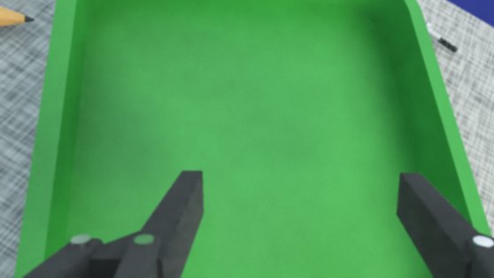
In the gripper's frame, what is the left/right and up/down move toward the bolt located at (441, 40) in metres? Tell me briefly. Jog 0.090 metres to the right and 0.049 metres up.
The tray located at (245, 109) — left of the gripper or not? yes
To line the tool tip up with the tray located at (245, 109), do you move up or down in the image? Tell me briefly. That's a move up.
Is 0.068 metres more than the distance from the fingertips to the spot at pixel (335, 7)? no
